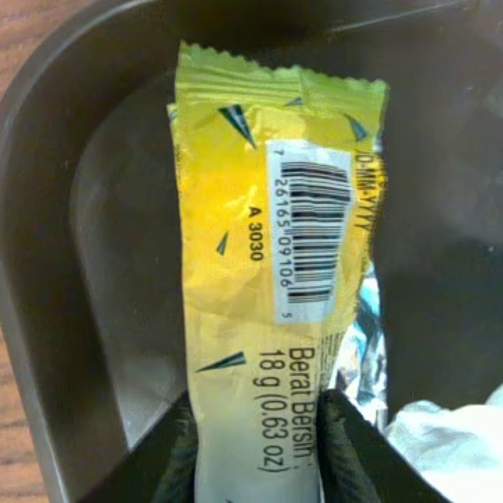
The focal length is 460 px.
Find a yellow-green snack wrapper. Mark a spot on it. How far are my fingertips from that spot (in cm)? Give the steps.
Where the fingertips would meet: at (252, 413), depth ≈ 9.5 cm
Yellow-green snack wrapper: at (274, 127), depth ≈ 7.7 cm
Forward = object depth - fingertip depth = 7.7 - 9.5 = -1.8 cm
Right of the fingertips ≈ 0.4 cm
Down from the fingertips ≈ -5.5 cm
Total distance = sqrt(forward^2 + right^2 + down^2) = sqrt((-1.8)^2 + 0.4^2 + (-5.5)^2) = 5.8 cm
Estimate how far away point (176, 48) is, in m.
0.107
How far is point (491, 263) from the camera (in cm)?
10.9
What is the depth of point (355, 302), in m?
0.085
